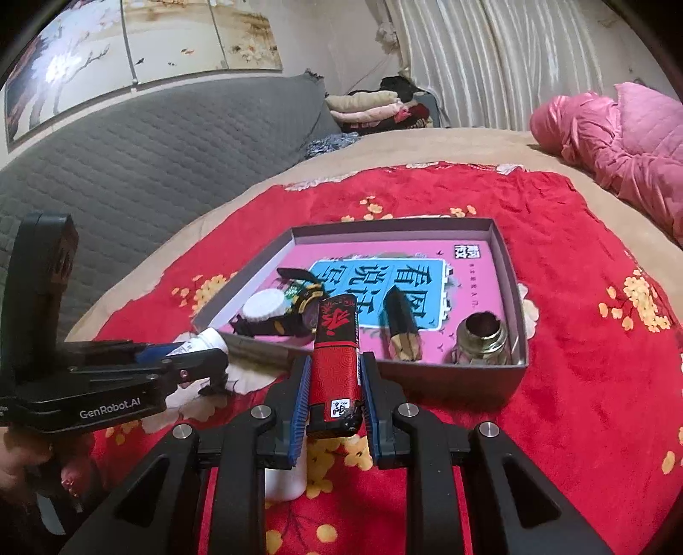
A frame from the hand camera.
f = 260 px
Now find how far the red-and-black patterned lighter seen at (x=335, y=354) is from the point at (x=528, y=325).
around 17.5cm
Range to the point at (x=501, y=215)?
around 33.9cm
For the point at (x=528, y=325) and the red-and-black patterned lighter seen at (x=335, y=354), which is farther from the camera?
the point at (x=528, y=325)
